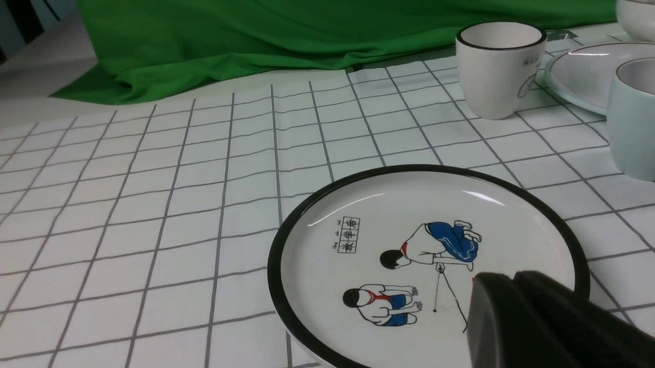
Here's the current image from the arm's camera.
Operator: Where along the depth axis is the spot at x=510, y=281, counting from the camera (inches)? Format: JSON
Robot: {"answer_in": 4.2}
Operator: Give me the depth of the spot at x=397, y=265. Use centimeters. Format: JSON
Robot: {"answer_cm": 29.9}
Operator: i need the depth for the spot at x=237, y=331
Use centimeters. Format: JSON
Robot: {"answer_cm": 27.7}
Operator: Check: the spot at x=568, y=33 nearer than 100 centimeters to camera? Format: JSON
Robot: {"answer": true}
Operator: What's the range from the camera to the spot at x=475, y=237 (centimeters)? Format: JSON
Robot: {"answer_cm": 31.2}
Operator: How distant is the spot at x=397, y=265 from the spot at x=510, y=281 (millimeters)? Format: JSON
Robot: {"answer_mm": 193}
